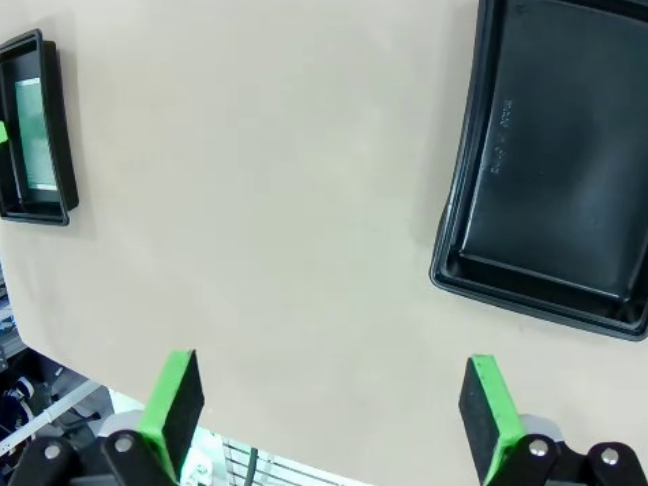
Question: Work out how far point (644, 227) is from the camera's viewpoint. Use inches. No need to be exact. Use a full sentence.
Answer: The distance between the lens and point (644, 227) is 10 in.

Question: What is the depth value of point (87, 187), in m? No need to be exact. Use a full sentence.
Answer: Seen from the camera, point (87, 187) lies at a depth of 0.43 m.

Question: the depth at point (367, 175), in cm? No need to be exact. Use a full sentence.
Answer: From the viewpoint of this photo, point (367, 175) is 31 cm away.

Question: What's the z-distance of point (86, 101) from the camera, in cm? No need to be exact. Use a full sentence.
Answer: Along the camera's viewing axis, point (86, 101) is 40 cm out.

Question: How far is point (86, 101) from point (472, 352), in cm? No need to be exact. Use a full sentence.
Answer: Point (86, 101) and point (472, 352) are 39 cm apart.

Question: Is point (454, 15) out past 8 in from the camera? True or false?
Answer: true

